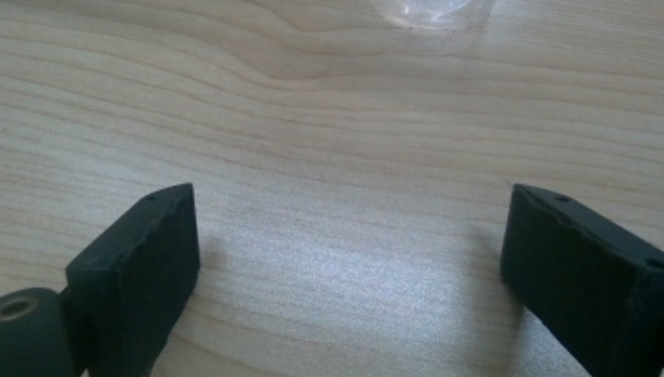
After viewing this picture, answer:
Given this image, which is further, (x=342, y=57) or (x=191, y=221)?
(x=342, y=57)

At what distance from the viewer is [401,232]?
11.0 cm

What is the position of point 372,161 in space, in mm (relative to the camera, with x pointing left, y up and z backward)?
(-12, 8, -121)

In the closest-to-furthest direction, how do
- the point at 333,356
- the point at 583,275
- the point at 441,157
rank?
1. the point at 583,275
2. the point at 333,356
3. the point at 441,157

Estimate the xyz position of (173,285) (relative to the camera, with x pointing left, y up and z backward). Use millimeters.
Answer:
(32, -19, -77)

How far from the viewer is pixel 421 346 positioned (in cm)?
9.7

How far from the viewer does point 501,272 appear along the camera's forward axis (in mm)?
106

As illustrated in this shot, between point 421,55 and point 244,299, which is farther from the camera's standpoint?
point 421,55

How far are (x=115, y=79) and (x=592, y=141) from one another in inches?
6.24

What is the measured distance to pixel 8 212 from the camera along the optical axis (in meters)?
0.11

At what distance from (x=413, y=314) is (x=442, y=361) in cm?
1.2

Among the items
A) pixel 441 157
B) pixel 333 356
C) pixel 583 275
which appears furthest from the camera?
pixel 441 157

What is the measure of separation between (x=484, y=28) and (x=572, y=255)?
0.11m

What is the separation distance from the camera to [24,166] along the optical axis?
11.6 centimetres

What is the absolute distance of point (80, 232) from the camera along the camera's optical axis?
0.11 meters

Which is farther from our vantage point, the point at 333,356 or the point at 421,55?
the point at 421,55

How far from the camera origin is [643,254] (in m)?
0.06

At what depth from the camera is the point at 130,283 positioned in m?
0.06

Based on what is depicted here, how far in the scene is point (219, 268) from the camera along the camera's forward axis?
104 mm

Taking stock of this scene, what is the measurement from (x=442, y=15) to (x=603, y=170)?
0.256 feet

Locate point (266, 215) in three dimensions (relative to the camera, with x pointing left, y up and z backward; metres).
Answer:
(0.019, -0.008, -0.111)

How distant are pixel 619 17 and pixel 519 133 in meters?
0.07

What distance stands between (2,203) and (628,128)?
19.3 centimetres
